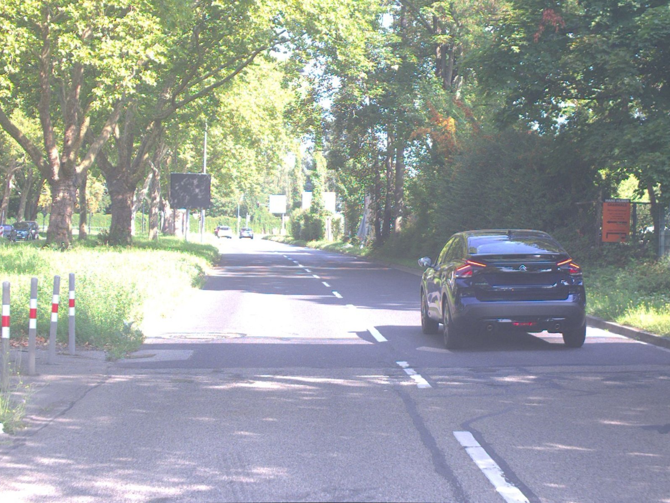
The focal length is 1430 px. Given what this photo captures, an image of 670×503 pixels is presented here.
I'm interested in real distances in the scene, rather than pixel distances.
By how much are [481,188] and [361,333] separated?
18330 millimetres

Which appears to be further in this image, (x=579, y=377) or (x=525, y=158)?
(x=525, y=158)

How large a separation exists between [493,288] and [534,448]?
7390mm

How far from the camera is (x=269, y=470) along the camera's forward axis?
9007 mm

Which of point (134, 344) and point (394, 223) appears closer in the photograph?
point (134, 344)

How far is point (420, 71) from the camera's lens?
53.9 meters

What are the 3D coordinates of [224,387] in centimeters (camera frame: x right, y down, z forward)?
(-106, 129, 1377)

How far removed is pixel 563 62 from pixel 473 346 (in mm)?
12403

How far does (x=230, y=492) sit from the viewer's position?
8266 mm

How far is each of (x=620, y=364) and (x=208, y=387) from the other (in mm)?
5211

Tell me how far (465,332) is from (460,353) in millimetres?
326

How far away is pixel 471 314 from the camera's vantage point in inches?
686

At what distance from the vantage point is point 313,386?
545 inches

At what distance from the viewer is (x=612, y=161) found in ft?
92.7

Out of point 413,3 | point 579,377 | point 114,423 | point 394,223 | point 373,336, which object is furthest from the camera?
point 394,223

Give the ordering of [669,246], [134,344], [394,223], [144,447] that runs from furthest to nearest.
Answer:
1. [394,223]
2. [669,246]
3. [134,344]
4. [144,447]

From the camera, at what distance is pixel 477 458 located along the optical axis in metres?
9.58

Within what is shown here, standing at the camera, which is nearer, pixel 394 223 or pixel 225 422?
pixel 225 422

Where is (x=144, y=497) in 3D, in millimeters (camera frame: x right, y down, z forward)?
(-1074, 1378, 8088)

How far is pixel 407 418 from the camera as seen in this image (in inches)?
454

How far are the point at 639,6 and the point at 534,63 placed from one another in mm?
2617

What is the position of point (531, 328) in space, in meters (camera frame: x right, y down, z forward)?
(2.32, 0.91, 16.95)

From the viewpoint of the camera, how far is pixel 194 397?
12916 mm
